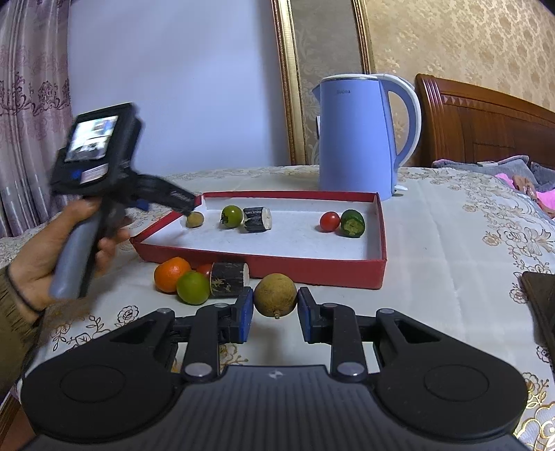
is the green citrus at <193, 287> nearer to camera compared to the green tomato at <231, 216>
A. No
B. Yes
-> B. Yes
